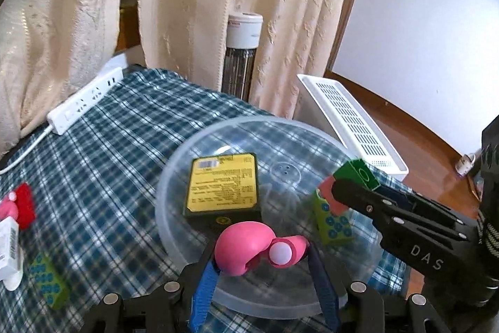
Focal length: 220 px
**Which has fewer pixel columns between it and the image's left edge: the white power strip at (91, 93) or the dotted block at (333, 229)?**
the white power strip

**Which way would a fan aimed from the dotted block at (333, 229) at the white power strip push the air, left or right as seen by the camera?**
left

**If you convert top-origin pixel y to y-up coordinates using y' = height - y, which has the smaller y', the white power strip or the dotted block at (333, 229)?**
the dotted block

